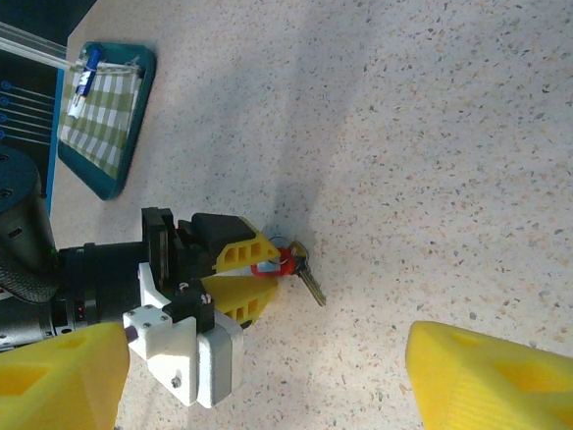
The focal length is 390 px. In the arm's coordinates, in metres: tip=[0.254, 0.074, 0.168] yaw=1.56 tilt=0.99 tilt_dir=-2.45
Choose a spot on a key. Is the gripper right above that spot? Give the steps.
Key: pixel (296, 248)
Going straight down, the gripper lands at: (477, 311)
Offset right in the picture ≈ -0.122 m
Offset up in the picture ≈ 0.043 m
Picture right, in the arm's axes = (cos(yaw), sin(yaw)) = (cos(1.56), sin(1.56)) = (0.011, 1.000)
Picture up, in the arm's axes = (-sin(yaw), cos(yaw)) = (-1.000, 0.011)
Move = offset right × picture right + offset up × picture up = -0.122 × (0.011, 1.000) + 0.043 × (-1.000, 0.011) = (-0.044, -0.122) m
Goal = tip + move = (0.254, 0.074) + (-0.044, -0.122) = (0.210, -0.048) m
Distance to move = √((-0.044)² + (-0.122)²) = 0.130 m
Lined up (within 0.02 m)? 0.130 ≥ 0.02, so no
